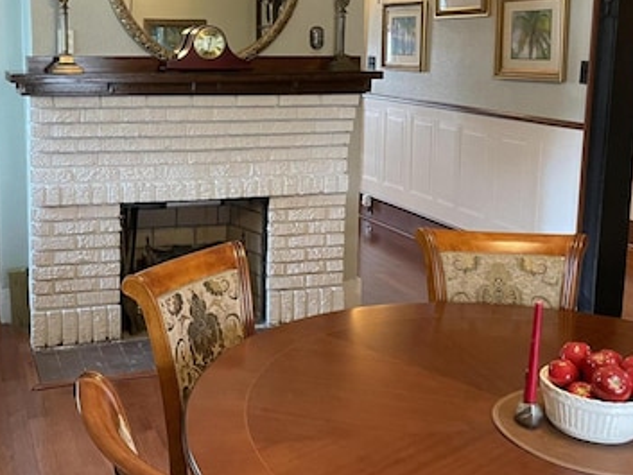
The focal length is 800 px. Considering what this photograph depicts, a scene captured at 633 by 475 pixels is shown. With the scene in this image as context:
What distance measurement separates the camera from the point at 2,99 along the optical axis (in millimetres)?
3499

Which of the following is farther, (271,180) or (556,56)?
(556,56)

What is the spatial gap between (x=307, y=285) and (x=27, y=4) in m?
1.82

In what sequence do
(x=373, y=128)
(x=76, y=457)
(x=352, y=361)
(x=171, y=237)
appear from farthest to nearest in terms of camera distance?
(x=373, y=128)
(x=171, y=237)
(x=76, y=457)
(x=352, y=361)

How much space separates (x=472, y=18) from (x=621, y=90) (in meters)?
1.18

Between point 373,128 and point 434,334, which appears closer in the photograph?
point 434,334

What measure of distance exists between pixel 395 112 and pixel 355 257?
6.59ft

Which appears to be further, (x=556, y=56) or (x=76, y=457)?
(x=556, y=56)

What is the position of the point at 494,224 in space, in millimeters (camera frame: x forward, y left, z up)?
(4931, -1040, 84)

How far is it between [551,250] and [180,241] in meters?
2.11

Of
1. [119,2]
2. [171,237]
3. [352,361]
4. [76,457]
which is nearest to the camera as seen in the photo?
[352,361]

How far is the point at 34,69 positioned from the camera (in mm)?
3165

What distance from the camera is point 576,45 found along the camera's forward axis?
4.22 metres

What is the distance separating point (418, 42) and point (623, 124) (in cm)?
173

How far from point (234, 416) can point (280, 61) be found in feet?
8.03

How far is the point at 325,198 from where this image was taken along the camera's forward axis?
3.82 m

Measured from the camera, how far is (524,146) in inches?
182

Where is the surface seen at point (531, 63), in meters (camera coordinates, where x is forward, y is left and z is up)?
(4.49, -1.17, 0.96)

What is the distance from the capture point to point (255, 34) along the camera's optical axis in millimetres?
3540

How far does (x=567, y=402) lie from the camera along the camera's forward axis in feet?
4.47

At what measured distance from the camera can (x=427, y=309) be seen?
202 centimetres

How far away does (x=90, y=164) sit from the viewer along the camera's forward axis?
131 inches

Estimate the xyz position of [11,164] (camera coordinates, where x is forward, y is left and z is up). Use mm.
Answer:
(3582, 1418, 337)
